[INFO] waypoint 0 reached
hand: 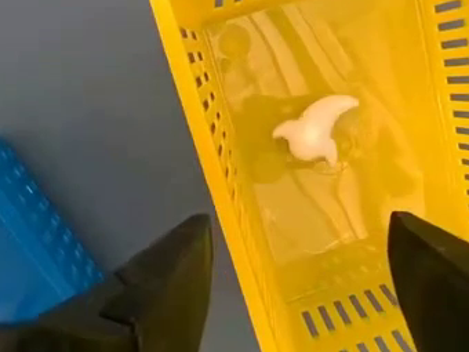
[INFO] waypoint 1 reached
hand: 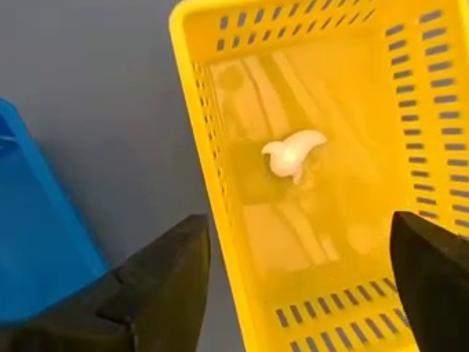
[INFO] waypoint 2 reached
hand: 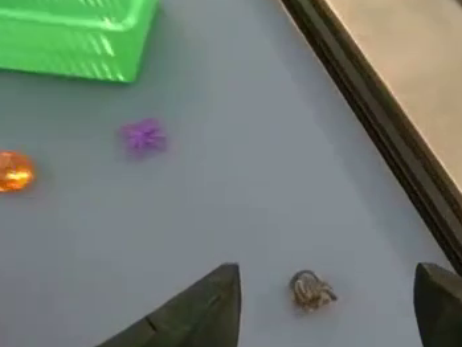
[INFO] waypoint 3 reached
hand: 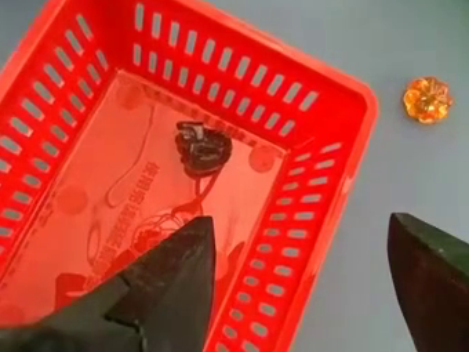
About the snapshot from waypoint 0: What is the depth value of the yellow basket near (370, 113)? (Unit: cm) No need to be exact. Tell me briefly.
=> Around 18 cm.
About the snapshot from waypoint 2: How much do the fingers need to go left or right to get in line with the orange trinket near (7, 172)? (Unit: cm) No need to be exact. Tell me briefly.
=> 17 cm left or so.
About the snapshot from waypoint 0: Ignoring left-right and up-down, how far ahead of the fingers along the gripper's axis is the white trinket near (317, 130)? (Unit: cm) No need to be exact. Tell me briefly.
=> That'd be 7 cm.
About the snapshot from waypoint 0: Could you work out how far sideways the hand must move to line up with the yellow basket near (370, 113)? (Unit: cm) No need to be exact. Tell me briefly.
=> Close to 4 cm right.
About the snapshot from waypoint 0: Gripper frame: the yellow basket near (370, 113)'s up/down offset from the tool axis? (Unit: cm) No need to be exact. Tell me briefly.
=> The yellow basket near (370, 113) is 1 cm up.
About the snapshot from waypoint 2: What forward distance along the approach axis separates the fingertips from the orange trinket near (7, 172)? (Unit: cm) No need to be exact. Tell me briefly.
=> The orange trinket near (7, 172): 14 cm.
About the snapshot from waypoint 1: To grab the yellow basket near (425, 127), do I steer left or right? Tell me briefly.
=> Right.
